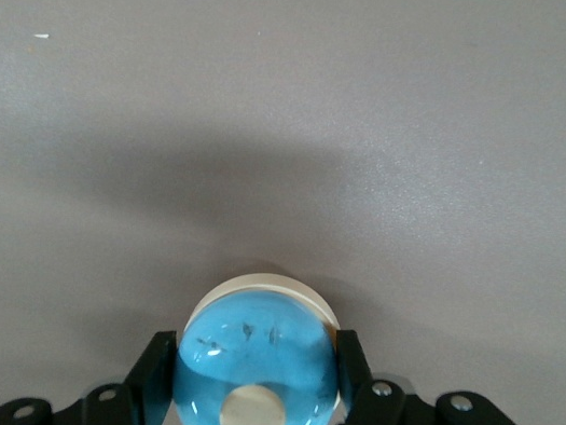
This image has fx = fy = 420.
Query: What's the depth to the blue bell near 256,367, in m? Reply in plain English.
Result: The distance between the lens and the blue bell near 256,367 is 0.129 m.
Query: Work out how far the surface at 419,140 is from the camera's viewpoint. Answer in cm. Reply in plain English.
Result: The surface at 419,140 is at a depth of 17.9 cm.
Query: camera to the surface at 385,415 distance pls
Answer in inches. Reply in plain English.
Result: Relative to the camera, the surface at 385,415 sits at a depth of 4.0 in.
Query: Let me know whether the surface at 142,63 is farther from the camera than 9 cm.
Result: Yes.
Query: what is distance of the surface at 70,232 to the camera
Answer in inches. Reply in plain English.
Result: From the lens, the surface at 70,232 is about 7.4 in away.
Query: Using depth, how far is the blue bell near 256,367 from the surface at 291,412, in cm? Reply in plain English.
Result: The estimated distance from the surface at 291,412 to the blue bell near 256,367 is 1.7 cm.
